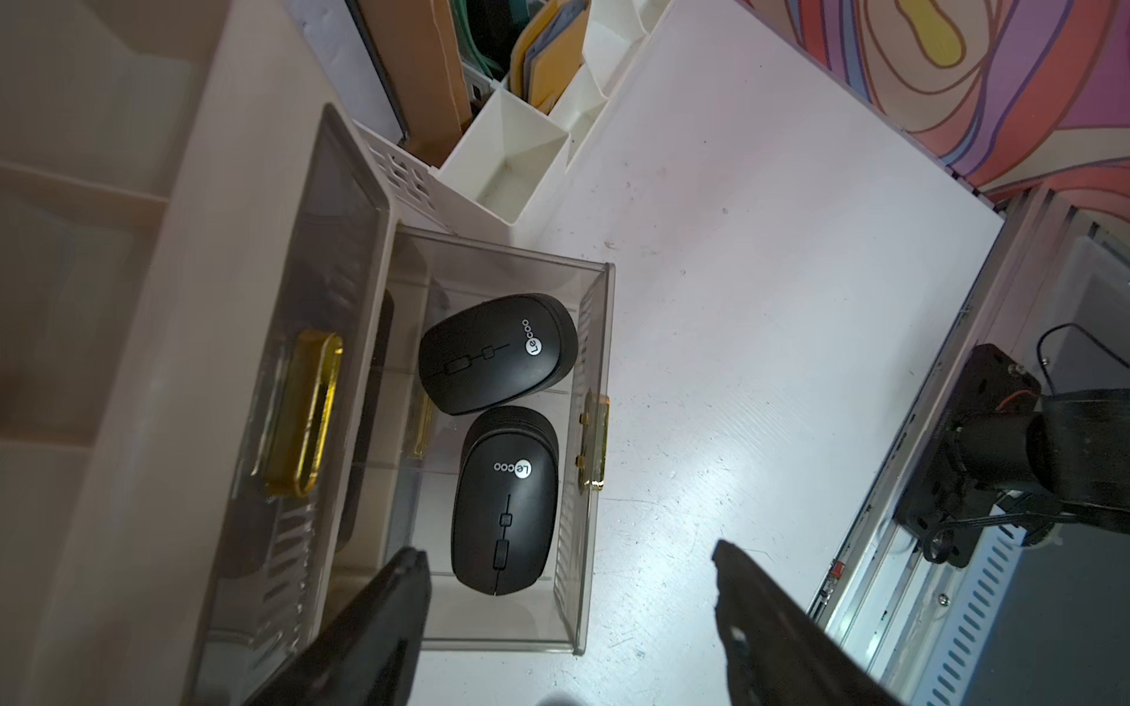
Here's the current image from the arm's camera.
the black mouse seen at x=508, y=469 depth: 23.1 centimetres
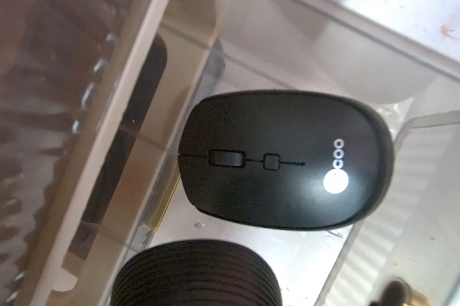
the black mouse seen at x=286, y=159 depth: 12.3 centimetres
